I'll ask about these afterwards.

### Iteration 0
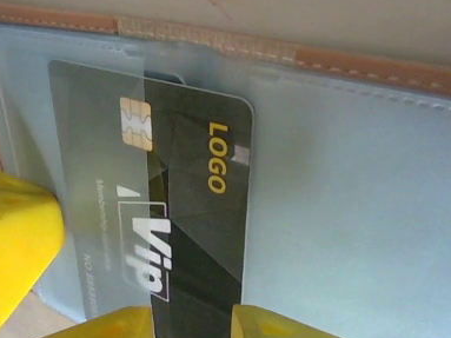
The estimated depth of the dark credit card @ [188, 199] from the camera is 10.1 cm.

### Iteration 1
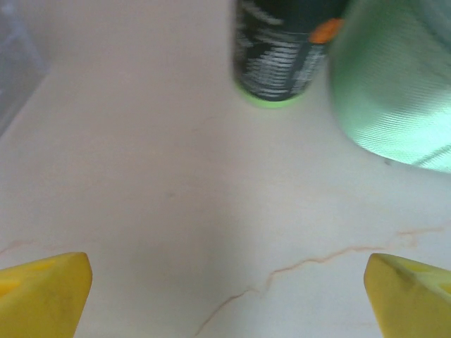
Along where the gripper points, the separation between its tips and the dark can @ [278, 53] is 6.0 cm.
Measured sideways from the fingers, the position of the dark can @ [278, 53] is 2.2 cm to the right.
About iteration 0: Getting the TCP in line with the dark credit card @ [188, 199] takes 0.1 cm to the left and 2.0 cm up.
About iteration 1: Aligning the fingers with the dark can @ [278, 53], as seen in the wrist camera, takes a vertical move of 6.3 cm up.
